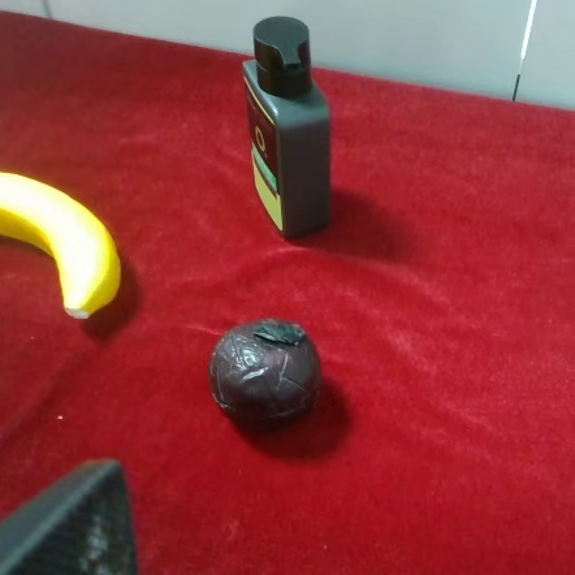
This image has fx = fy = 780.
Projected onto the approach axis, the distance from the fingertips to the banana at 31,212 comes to 0.37 metres.
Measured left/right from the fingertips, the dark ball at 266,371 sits 0.07 metres left.
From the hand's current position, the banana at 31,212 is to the left.
